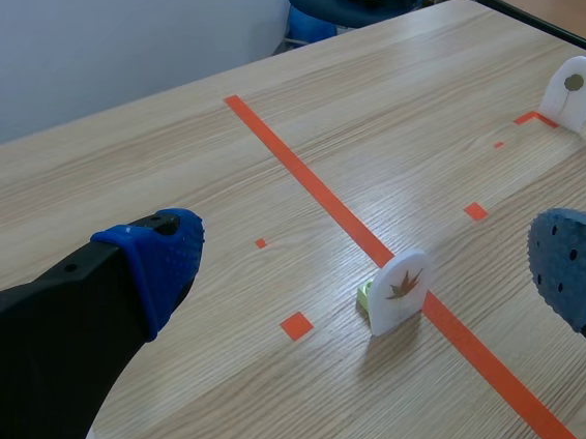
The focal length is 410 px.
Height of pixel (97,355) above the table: 9.1 inches
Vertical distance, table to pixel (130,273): 9.2 inches
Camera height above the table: 12.2 inches
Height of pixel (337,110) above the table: 0.0 inches
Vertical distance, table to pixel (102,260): 9.5 inches
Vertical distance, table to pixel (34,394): 9.4 inches
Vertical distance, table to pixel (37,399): 9.4 inches
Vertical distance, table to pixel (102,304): 9.3 inches
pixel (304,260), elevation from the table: 0.0 inches
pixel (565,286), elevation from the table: 9.0 inches
